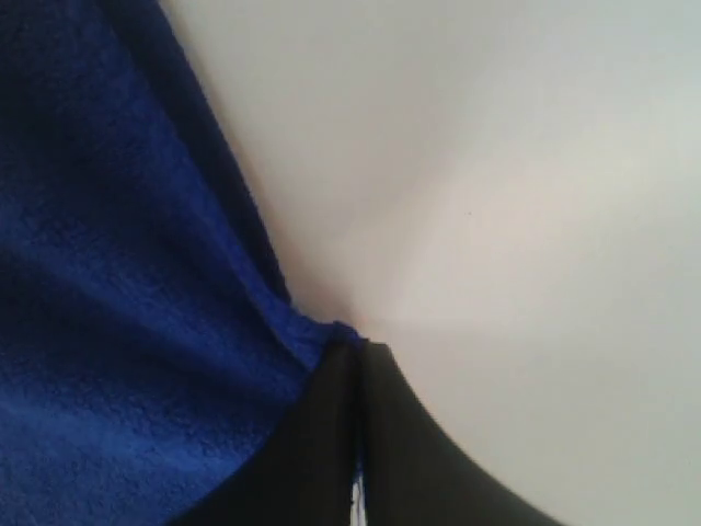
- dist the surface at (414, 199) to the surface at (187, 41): 0.073 meters
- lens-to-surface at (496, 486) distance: 0.068 meters
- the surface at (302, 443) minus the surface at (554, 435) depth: -0.118 meters
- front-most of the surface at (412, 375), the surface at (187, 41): the surface at (187, 41)
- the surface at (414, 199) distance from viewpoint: 0.156 meters
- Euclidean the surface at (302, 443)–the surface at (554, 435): 0.149 meters
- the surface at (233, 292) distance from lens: 0.151 meters
